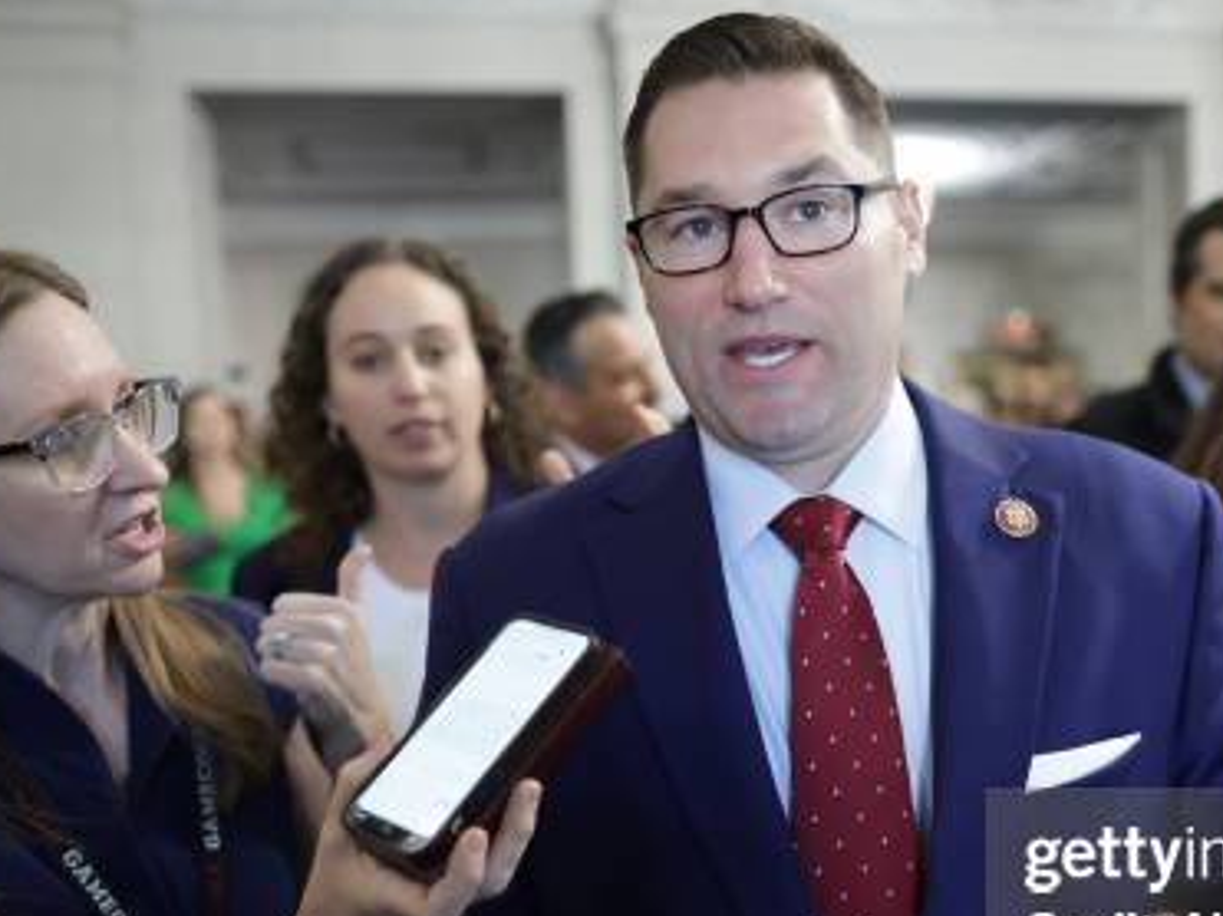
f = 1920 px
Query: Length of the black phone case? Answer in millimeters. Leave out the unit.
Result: 148
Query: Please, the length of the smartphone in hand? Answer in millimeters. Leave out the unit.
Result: 145
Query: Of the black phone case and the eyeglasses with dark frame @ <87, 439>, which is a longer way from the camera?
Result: eyeglasses with dark frame
